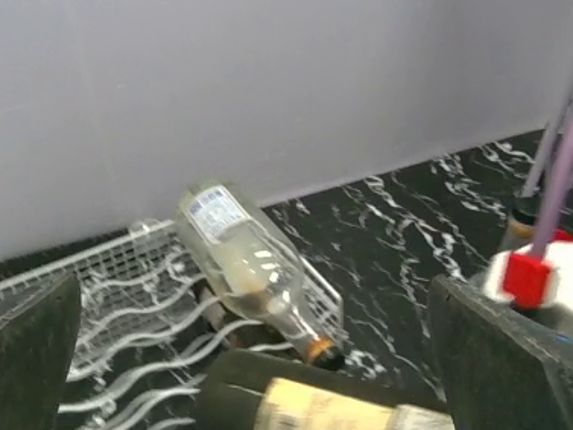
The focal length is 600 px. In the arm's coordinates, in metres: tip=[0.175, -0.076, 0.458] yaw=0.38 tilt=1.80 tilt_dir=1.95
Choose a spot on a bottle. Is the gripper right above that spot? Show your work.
Bottle: at (250, 265)
Spot straight below the gripper: below the image
Offset right in the image ≈ -0.018 m
Offset up in the image ≈ 0.321 m
Image right, in the arm's axes = (cos(yaw), sin(yaw)) = (cos(0.38), sin(0.38)) = (0.929, 0.371)
Image up, in the arm's axes = (-sin(yaw), cos(yaw)) = (-0.371, 0.929)
Move = offset right · image right + offset up · image up = -0.018 · (0.929, 0.371) + 0.321 · (-0.371, 0.929) = (-0.136, 0.292) m
Goal = tip + move = (0.175, -0.076) + (-0.136, 0.292) = (0.039, 0.216) m
Distance to move = √((-0.136)² + 0.292²) = 0.322 m
Lined up (within 0.02 m)? 0.322 ≥ 0.02, so no
